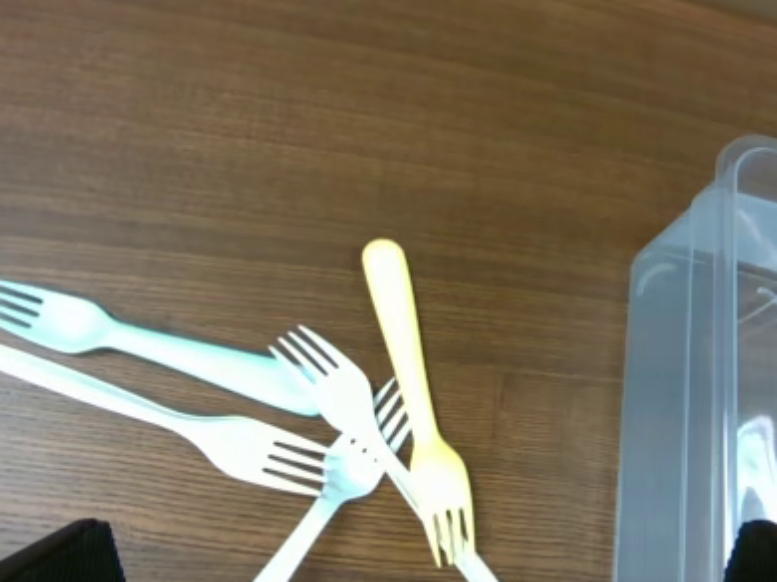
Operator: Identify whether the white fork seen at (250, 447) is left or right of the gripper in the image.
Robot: In this image, the white fork seen at (250, 447) sits on the gripper's left.
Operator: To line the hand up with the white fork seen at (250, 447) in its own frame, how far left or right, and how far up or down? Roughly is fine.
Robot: In the tool frame, pointing the fingers straight at the white fork seen at (250, 447) calls for a shift of 8 centimeters to the left and 10 centimeters down.
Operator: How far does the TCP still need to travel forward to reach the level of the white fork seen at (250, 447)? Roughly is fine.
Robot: To be level with the white fork seen at (250, 447), the gripper must still advance 16 centimeters.
